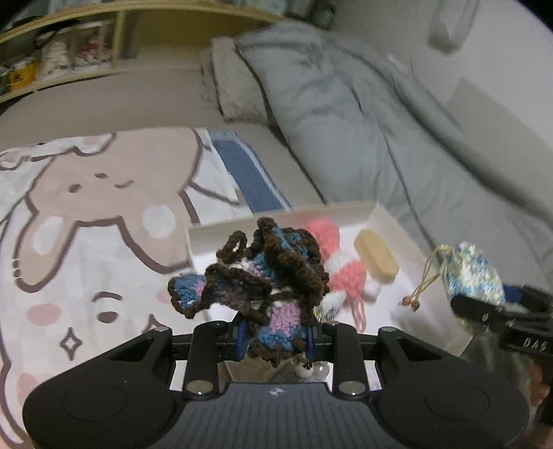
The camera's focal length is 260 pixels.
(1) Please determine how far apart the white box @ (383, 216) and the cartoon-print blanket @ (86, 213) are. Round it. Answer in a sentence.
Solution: From the white box @ (383, 216) to the cartoon-print blanket @ (86, 213) it is 45 centimetres.
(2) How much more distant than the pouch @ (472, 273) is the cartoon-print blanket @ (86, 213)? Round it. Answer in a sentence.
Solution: The depth gap between the pouch @ (472, 273) and the farther cartoon-print blanket @ (86, 213) is 10 centimetres.
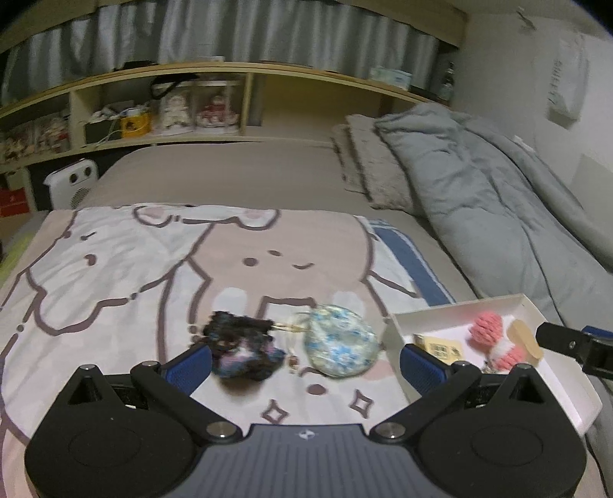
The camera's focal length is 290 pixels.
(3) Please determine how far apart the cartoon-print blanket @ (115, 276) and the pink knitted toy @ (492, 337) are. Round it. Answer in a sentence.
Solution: From the cartoon-print blanket @ (115, 276) to the pink knitted toy @ (492, 337) it is 56 centimetres.
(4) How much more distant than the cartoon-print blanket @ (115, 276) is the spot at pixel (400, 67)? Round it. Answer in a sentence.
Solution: The depth gap between the cartoon-print blanket @ (115, 276) and the farther spot at pixel (400, 67) is 68 centimetres.
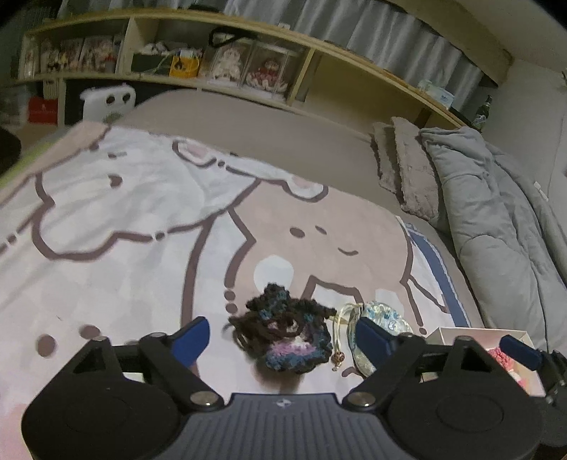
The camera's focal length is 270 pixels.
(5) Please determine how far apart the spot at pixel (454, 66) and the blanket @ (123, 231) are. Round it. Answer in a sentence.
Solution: From the spot at pixel (454, 66) to the blanket @ (123, 231) it is 153 centimetres.
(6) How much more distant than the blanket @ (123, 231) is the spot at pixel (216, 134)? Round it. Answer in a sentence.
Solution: The depth gap between the blanket @ (123, 231) and the farther spot at pixel (216, 134) is 30 centimetres.
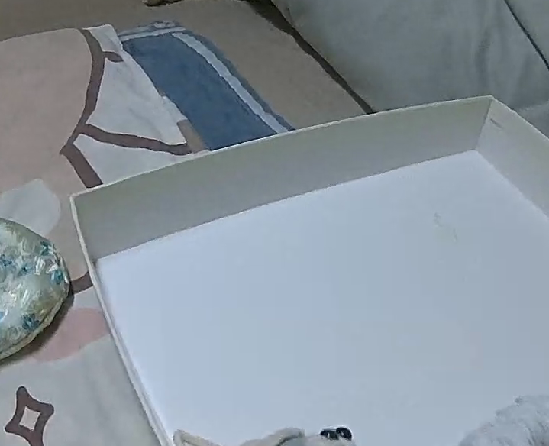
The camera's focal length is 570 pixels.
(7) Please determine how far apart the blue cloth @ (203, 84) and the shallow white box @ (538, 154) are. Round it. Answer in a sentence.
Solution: From the blue cloth @ (203, 84) to the shallow white box @ (538, 154) it is 27 centimetres.
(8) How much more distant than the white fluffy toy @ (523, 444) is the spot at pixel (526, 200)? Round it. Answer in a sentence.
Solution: The depth gap between the white fluffy toy @ (523, 444) and the farther spot at pixel (526, 200) is 19 centimetres.
